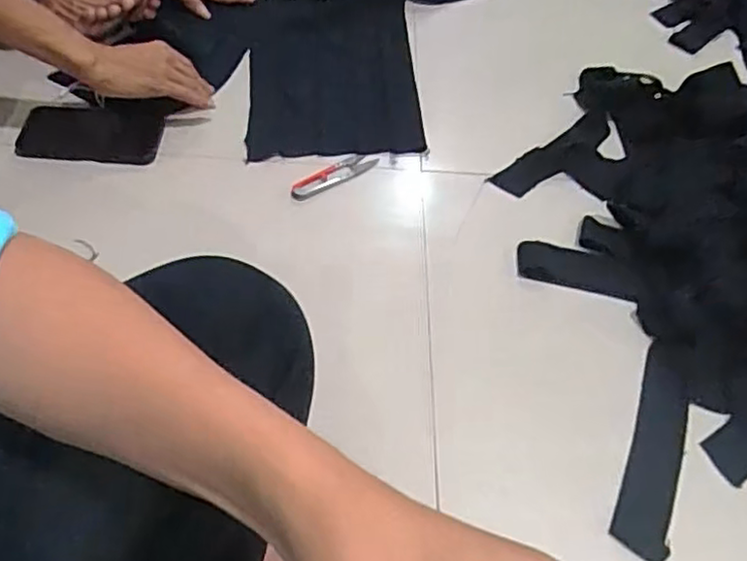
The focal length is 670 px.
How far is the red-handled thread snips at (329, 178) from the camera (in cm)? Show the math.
Edge pixels: (290, 195), (377, 156)
Actual span ≈ 11.7 cm
Span in pixels = √((377 - 290)² + (195 - 156)²) = 95 px
Distance = focal length × actual span / span in pixels = 670 × 11.7 / 95 = 82.5 cm
